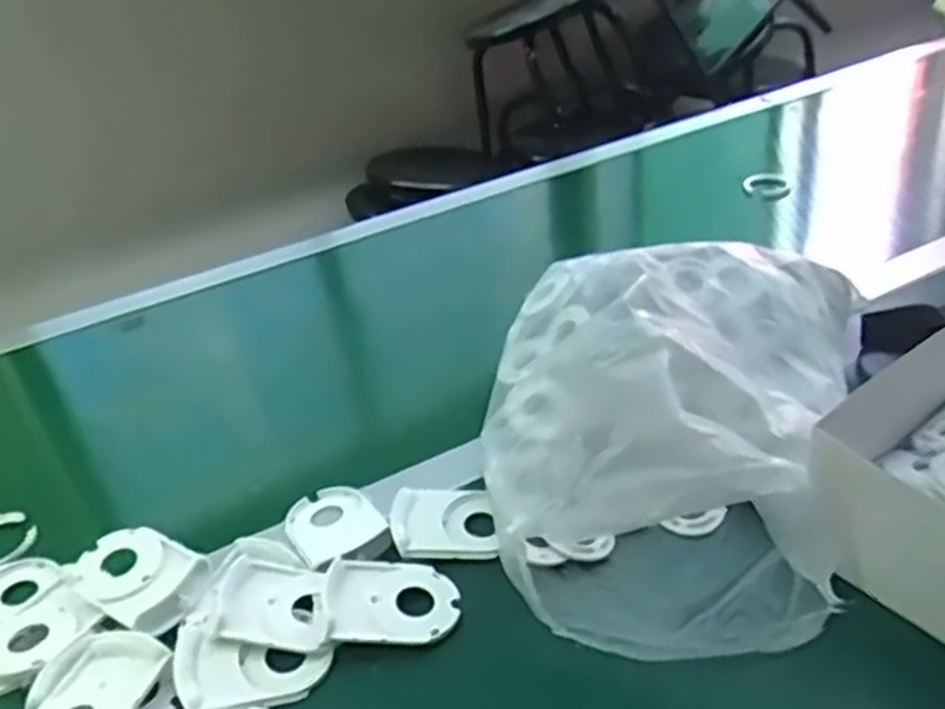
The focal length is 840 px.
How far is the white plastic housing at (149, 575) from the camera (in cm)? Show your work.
Endpoints: (83, 552), (190, 607)
True span ≈ 7.6 cm
Span in pixels = √((190 − 83)² + (607 − 552)²) = 120 px
Distance = focal length × true span ÷ span in pixels = 840 × 7.6 ÷ 120 = 53.2 cm
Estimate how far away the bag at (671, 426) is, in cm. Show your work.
Endpoints: (676, 242), (676, 659)
True span ≈ 27.3 cm
Span in pixels = 659 − 242 = 417 px
Distance = focal length × true span ÷ span in pixels = 840 × 27.3 ÷ 417 = 55.0 cm
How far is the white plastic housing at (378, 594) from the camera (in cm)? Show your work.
Endpoints: (322, 600), (460, 608)
True span ≈ 8.1 cm
Span in pixels = √((460 − 322)² + (608 − 600)²) = 138 px
Distance = focal length × true span ÷ span in pixels = 840 × 8.1 ÷ 138 = 49.3 cm
